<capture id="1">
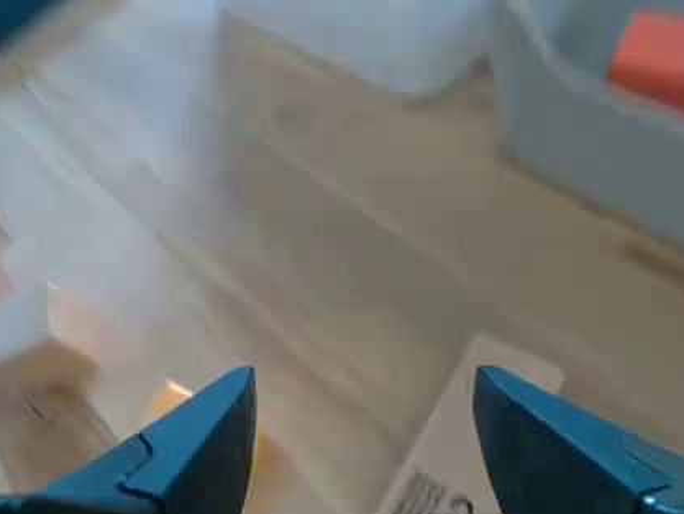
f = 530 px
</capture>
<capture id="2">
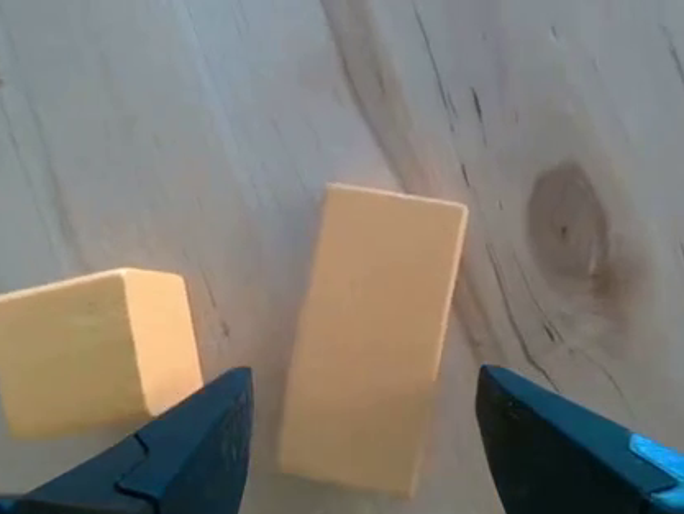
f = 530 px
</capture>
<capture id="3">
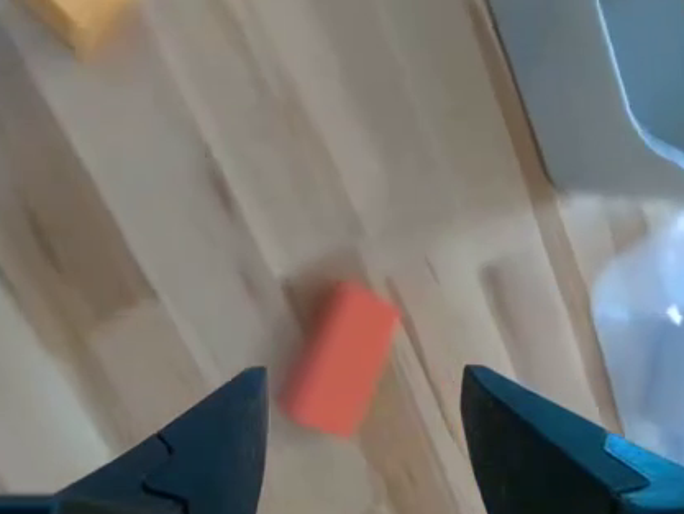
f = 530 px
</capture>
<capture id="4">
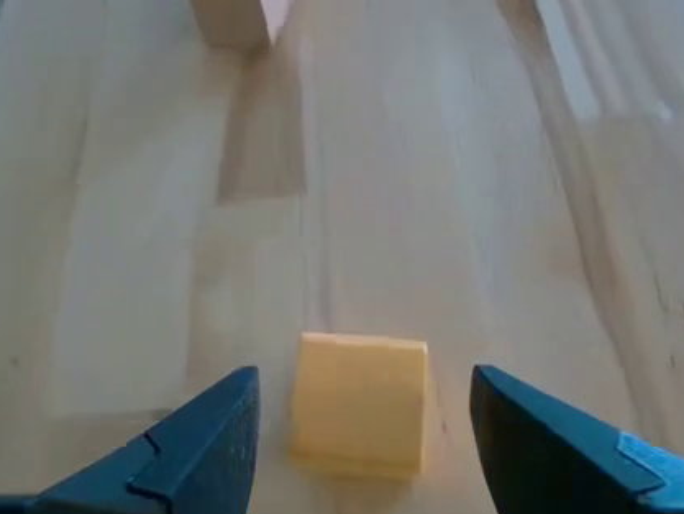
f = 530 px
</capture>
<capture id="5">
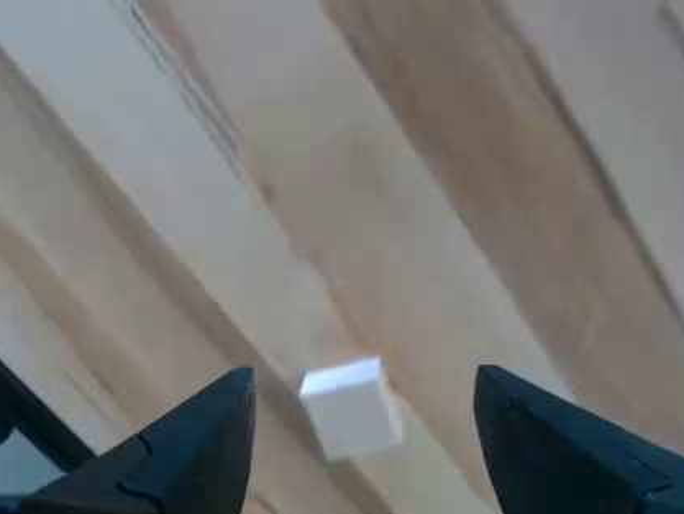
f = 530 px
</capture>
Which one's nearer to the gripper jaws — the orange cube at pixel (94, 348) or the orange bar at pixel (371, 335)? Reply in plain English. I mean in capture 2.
Given the orange cube at pixel (94, 348) and the orange bar at pixel (371, 335), the closer one to the gripper is the orange bar.
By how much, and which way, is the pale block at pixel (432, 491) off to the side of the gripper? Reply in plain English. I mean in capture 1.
Centering the tool tip on the pale block at pixel (432, 491) calls for a sideways translation of 2.6 centimetres right.
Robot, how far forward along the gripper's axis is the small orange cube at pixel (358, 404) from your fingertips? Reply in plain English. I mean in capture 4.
Along the tool axis, the small orange cube at pixel (358, 404) sits beyond the tool tip by 1.0 centimetres.
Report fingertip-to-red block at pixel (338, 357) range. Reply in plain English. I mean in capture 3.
Straight-line range from the fingertips to the red block at pixel (338, 357): 11.1 centimetres.
